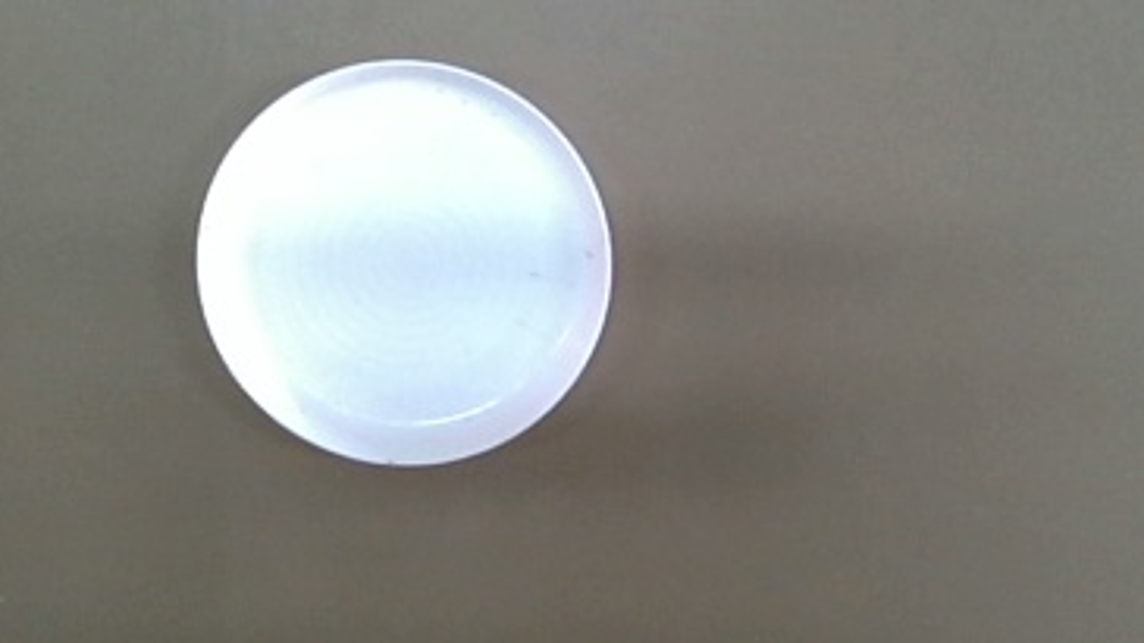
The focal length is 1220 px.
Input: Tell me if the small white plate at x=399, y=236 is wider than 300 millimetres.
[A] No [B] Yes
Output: [A] No
